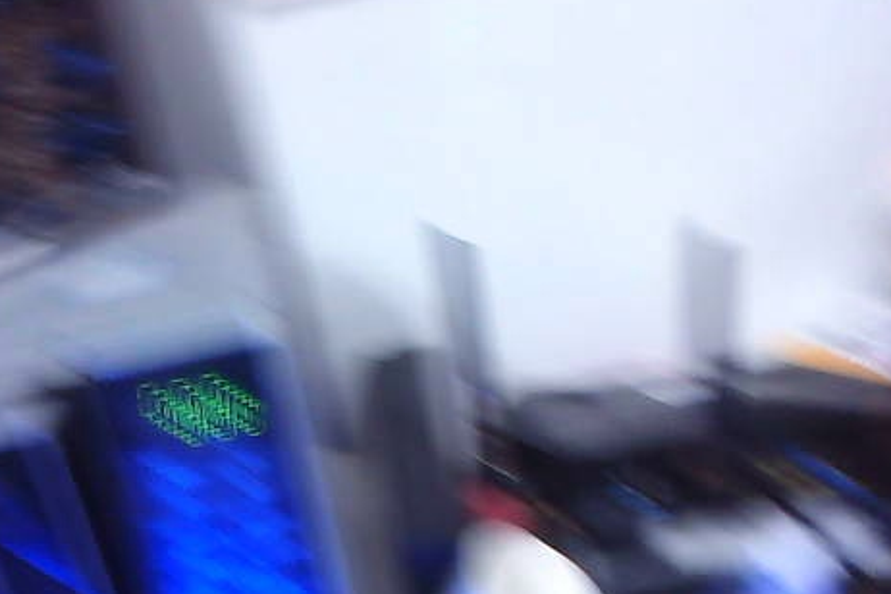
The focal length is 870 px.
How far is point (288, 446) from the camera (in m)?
0.365
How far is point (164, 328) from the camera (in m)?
0.371
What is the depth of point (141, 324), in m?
0.379
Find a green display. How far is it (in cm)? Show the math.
Location: (207, 407)
Endpoints: (148, 418), (260, 399)
Span in pixels = √((260 − 148)² + (418 − 399)²) = 114 px
Actual span ≈ 4.5 cm
Depth = focal length × actual span ÷ span in pixels = 870 × 4.5 ÷ 114 = 34.3 cm
